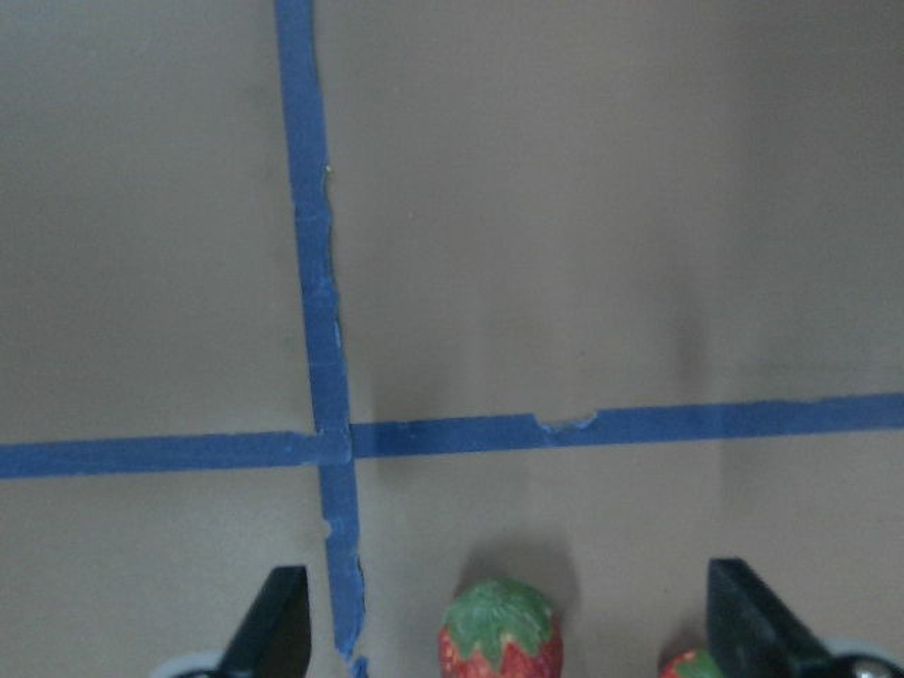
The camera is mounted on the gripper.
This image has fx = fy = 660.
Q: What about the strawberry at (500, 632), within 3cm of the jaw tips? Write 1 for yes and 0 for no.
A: 1
